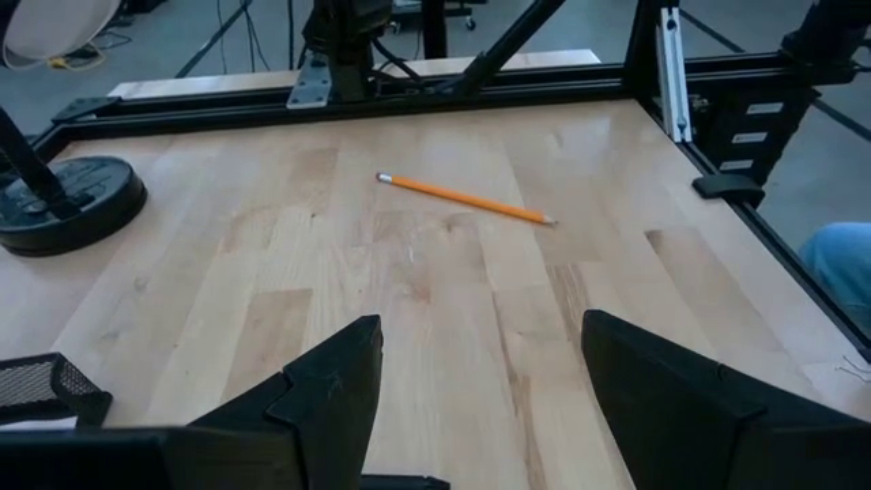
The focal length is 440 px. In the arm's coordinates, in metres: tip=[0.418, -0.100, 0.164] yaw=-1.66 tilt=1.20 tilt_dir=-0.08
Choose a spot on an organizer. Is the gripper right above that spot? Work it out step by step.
Organizer: pixel (41, 388)
Spot straight below the gripper: below the picture
Offset right in the picture ≈ -0.257 m
Offset up in the picture ≈ 0.074 m
Picture right, in the arm's axes = (cos(yaw), sin(yaw)) = (cos(-1.66), sin(-1.66)) = (-0.089, -0.996)
Picture up, in the arm's axes = (-sin(yaw), cos(yaw)) = (0.996, -0.089)
Move = offset right * picture right + offset up * picture up = -0.257 * (-0.089, -0.996) + 0.074 * (0.996, -0.089) = (0.097, 0.249) m
Target = tip + move = (0.418, -0.100) + (0.097, 0.249) = (0.515, 0.149) m
Length of the move = sqrt(0.097^2 + 0.249^2) = 0.267 m
Lined up (within 0.02 m)? 0.267 >= 0.02, so no
